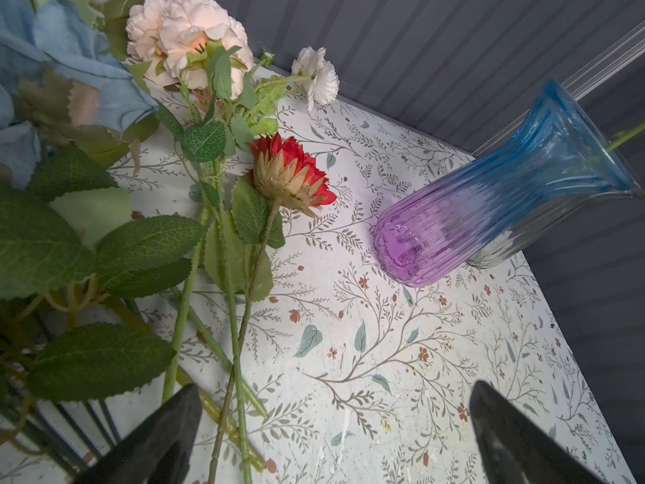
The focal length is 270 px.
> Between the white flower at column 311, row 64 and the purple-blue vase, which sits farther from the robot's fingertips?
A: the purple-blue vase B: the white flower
B
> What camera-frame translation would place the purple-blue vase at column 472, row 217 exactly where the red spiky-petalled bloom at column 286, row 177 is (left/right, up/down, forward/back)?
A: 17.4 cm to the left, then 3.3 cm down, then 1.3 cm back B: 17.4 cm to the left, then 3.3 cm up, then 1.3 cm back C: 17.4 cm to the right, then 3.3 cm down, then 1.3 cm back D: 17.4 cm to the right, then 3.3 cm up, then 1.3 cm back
B
